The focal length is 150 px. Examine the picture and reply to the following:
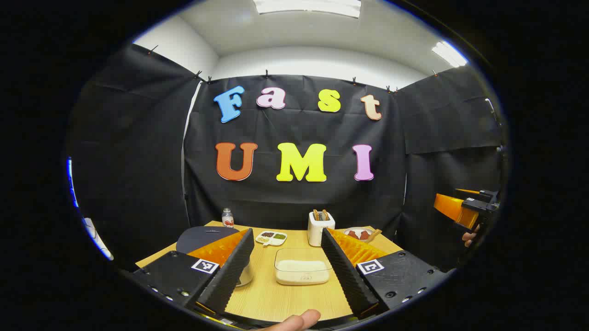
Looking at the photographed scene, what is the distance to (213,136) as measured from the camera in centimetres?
92.8

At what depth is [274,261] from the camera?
482 mm

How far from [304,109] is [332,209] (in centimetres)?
81.0

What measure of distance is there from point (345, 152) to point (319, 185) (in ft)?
1.025

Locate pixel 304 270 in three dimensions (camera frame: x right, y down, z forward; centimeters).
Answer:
(3.7, 42.4, 40.4)

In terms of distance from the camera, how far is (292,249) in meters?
0.593

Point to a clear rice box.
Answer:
[303,265]

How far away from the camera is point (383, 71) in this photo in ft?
3.302

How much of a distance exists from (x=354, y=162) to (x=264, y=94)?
85.2 centimetres

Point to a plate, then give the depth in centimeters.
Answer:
(358, 232), 72.1 centimeters

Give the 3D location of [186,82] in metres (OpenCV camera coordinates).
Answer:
(-0.853, -0.762, 0.731)

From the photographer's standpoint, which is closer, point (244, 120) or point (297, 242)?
point (297, 242)

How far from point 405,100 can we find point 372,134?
0.558m

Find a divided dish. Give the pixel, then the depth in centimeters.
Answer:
[272, 238], 70.2 centimeters

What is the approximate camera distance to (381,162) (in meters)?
0.928

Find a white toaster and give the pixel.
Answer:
[320,228]

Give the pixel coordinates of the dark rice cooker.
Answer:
(202, 238)

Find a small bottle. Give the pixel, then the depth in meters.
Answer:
[227, 218], 0.667 meters

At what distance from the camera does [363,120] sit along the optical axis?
954 millimetres

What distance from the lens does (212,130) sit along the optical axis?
3.052ft

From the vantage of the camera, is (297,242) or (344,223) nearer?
(297,242)

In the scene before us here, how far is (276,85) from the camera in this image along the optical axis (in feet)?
3.171
